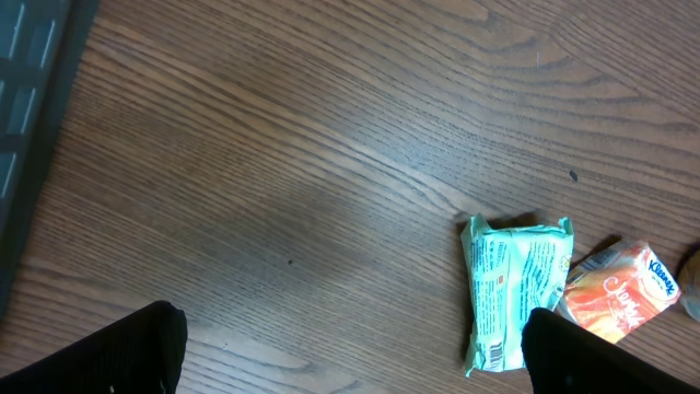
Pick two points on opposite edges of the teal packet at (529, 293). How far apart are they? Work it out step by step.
Real span ≈ 6.0 cm
Endpoints: (470, 295), (562, 292)
Span in the image = √((562 - 470)² + (295 - 292)²) = 92 px
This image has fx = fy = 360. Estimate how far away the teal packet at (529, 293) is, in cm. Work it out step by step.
Depth = focal length × real span / span in the image = 360 × 6.0 / 92 = 23.5 cm
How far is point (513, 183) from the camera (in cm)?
26.2
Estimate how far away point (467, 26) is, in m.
0.246
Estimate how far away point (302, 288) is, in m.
0.258
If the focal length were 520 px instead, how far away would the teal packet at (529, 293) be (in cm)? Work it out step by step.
Depth = focal length × real span / span in the image = 520 × 6.0 / 92 = 33.9 cm
